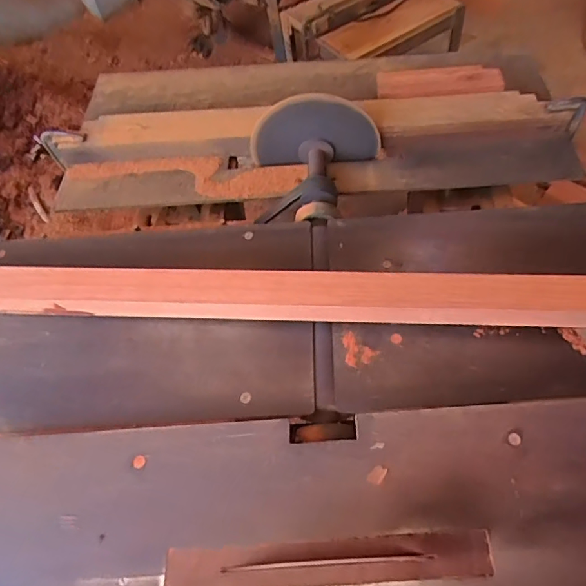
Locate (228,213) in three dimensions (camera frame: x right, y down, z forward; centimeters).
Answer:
(-11.7, -15.5, 93.1)

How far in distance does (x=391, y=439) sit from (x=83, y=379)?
1.371 feet

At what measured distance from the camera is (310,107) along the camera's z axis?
828 mm

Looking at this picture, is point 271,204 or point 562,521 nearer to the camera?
point 562,521

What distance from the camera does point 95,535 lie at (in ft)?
1.79

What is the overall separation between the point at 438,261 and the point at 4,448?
62.5 centimetres

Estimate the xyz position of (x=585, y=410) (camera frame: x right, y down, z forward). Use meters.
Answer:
(0.354, 0.142, 0.531)

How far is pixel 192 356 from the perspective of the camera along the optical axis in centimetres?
67.0

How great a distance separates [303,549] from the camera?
0.51 m

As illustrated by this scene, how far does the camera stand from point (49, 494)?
0.57 meters

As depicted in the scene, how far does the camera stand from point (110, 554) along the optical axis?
53.3 cm

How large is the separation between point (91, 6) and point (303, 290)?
241.1 cm

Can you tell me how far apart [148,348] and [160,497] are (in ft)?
0.68

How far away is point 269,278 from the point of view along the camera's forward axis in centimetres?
65.4

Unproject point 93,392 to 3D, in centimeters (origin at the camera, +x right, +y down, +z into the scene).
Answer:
(-25.6, 13.1, 65.7)

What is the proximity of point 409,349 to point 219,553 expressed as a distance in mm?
334

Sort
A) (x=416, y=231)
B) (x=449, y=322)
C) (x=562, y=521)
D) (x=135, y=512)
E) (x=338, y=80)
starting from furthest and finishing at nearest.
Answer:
(x=338, y=80)
(x=416, y=231)
(x=449, y=322)
(x=135, y=512)
(x=562, y=521)

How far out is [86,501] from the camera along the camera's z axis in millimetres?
562

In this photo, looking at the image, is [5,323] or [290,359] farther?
[5,323]

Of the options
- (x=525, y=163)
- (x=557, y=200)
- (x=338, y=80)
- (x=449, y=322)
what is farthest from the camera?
(x=557, y=200)

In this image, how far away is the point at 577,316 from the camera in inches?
22.36

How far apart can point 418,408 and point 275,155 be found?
0.57m

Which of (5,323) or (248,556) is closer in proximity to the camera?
(248,556)
